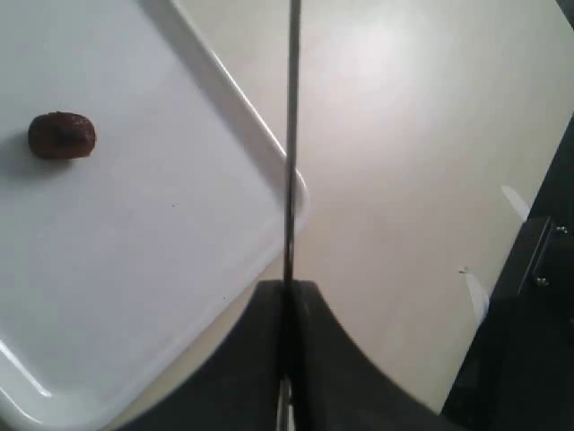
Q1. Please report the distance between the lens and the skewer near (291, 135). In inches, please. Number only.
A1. 11.8

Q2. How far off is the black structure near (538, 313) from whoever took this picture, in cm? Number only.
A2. 36.8

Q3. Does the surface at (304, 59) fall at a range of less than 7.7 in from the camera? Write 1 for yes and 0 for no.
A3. 0

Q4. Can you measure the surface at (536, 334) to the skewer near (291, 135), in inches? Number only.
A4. 10.3

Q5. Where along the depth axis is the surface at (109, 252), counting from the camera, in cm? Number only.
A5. 22.0

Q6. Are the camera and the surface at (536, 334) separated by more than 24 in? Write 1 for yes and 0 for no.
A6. 0

